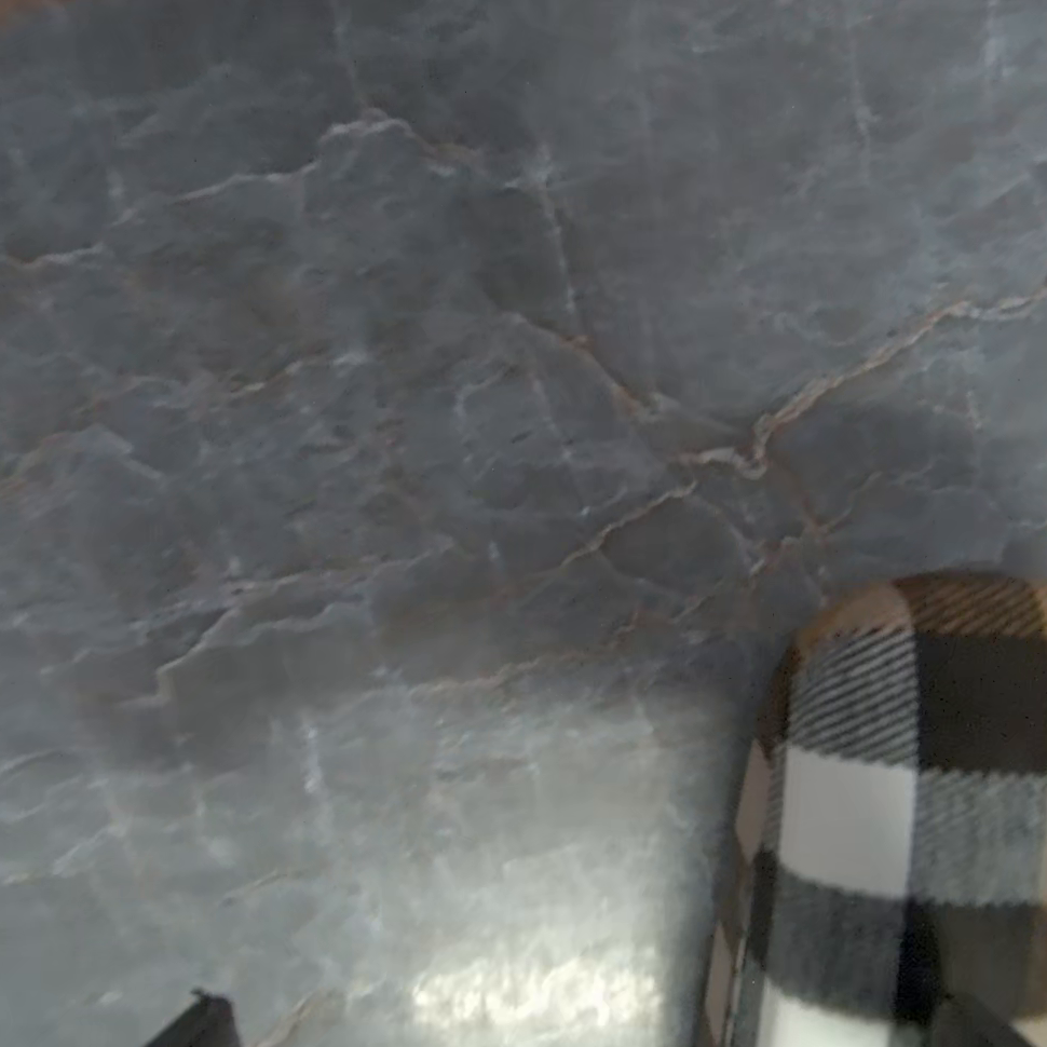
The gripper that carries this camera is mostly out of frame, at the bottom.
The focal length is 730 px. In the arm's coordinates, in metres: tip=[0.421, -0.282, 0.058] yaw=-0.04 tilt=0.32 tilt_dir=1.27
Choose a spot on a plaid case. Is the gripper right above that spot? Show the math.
Plaid case: at (970, 843)
Spot straight below the gripper: (548, 890)
Error right in the image ≈ 0.052 m
Error up in the image ≈ 0.024 m
Image right, in the arm's axes = (cos(yaw), sin(yaw)) = (cos(-0.04), sin(-0.04)) = (0.999, -0.040)
Image up, in the arm's axes = (-sin(yaw), cos(yaw)) = (0.040, 0.999)
Move = error right * image right + error up * image up = 0.052 * (0.999, -0.040) + 0.024 * (0.040, 0.999) = (0.053, 0.022) m
Target = tip + move = (0.421, -0.282) + (0.053, 0.022) = (0.474, -0.260) m
Distance to move = sqrt(0.053^2 + 0.022^2) = 0.057 m
Lined up (within 0.02 m)? 0.057 >= 0.02, so no
